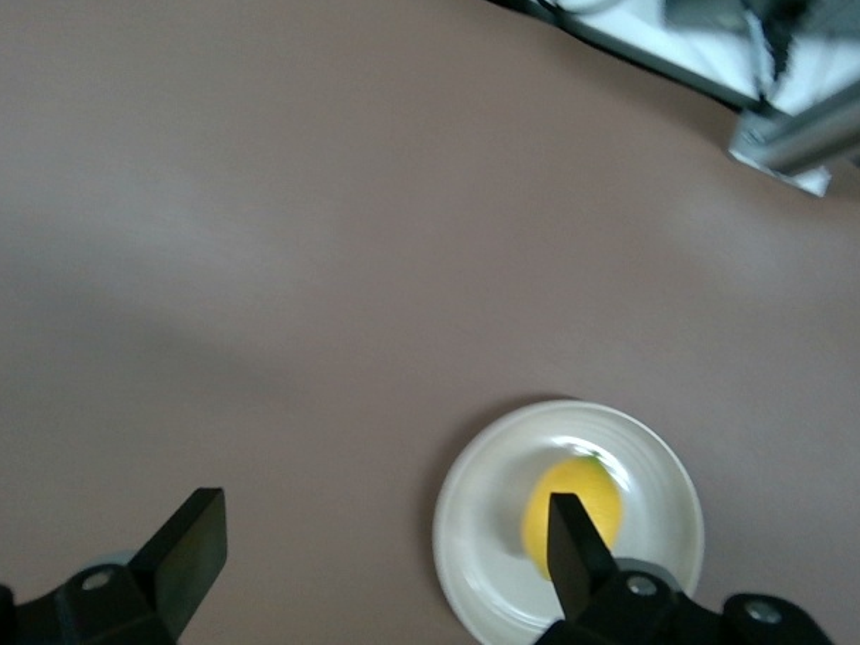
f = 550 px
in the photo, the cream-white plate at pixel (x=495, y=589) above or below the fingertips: Below.
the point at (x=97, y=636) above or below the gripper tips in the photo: Below.
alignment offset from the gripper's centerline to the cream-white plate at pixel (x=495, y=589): 3 inches right, then 7 inches down.
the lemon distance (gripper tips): 10 inches.
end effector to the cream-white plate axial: 9 inches.
